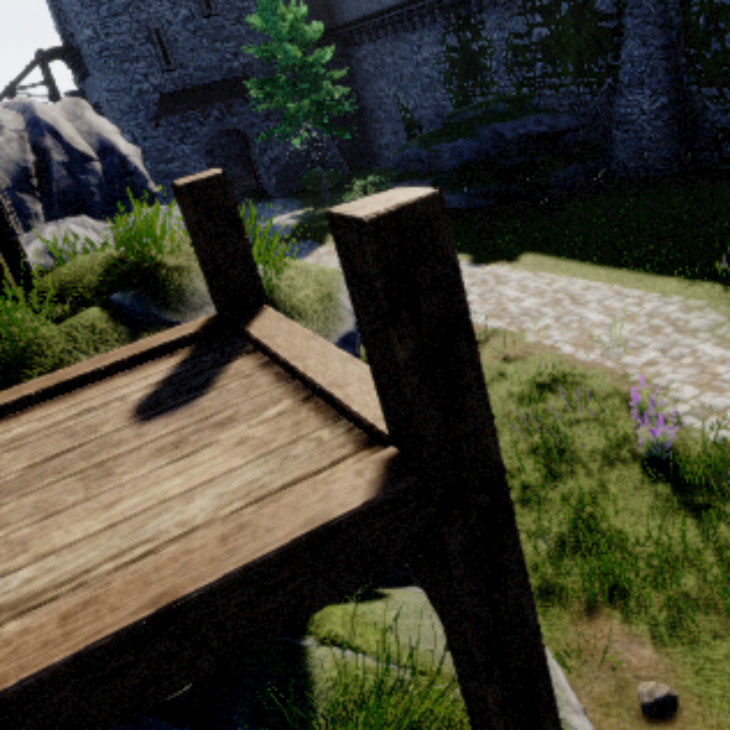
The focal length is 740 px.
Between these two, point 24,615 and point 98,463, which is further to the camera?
point 98,463

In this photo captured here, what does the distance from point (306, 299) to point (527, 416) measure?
4.48 m

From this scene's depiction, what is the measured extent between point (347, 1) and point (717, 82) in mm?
24102

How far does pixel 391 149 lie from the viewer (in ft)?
140

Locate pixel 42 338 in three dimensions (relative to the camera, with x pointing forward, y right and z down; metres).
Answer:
(6.15, -2.55, -0.23)

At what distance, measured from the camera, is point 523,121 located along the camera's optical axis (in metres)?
24.9

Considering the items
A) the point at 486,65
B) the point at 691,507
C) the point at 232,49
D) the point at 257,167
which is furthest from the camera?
the point at 257,167

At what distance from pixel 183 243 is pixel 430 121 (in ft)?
108

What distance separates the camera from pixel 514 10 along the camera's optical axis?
28.5 meters

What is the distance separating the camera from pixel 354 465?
308 centimetres

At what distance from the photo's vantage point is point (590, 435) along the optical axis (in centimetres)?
994

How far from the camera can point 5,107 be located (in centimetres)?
1513

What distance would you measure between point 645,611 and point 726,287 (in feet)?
29.1

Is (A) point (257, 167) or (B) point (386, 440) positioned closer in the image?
(B) point (386, 440)

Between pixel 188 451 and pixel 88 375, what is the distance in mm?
1693

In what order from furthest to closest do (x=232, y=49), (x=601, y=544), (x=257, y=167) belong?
(x=257, y=167), (x=232, y=49), (x=601, y=544)

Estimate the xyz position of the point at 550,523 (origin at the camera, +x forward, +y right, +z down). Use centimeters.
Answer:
(818, 211, 175)

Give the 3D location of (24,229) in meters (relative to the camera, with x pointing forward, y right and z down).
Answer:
(12.51, -5.52, -2.25)

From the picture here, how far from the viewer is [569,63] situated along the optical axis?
26.9m

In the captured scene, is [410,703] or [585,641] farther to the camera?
[585,641]

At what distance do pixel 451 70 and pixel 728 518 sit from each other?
30.5 metres

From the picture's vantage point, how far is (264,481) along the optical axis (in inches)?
132

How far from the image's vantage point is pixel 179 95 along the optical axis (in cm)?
3758
